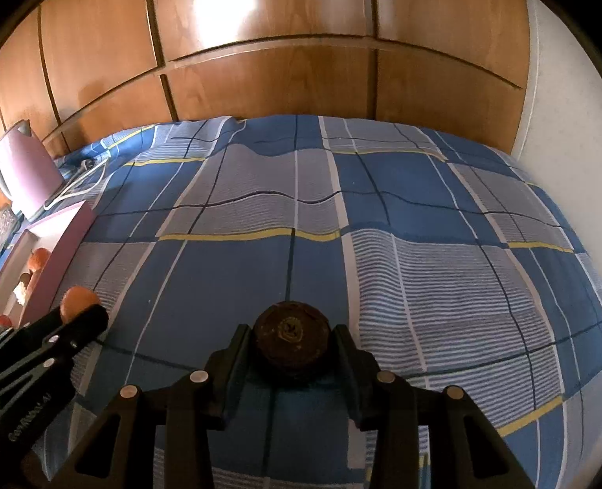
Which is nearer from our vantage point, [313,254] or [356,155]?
[313,254]

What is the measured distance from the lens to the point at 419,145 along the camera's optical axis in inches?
11.87

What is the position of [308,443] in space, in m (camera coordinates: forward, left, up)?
(0.082, -0.004, -0.090)

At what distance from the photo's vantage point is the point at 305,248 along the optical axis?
172 millimetres

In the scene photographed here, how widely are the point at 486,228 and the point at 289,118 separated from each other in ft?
1.098

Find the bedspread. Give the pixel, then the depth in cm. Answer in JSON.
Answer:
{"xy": [375, 267], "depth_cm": 15.1}

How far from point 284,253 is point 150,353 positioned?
114mm

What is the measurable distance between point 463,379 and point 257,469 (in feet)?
0.378

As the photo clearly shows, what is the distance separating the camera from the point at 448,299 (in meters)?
0.137

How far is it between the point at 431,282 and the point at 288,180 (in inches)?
6.46

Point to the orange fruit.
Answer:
[77,301]

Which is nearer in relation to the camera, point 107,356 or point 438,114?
point 107,356

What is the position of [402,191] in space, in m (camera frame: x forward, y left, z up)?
(0.219, -0.099, 0.054)

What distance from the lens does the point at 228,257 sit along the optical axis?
0.173 m

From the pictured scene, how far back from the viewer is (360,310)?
13.0cm

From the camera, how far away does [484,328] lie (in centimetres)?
11.6

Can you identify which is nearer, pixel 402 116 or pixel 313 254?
pixel 313 254

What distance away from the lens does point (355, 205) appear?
0.192 m

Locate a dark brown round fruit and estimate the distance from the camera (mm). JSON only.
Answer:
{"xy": [292, 337], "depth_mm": 104}

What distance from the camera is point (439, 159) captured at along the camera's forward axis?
274 millimetres
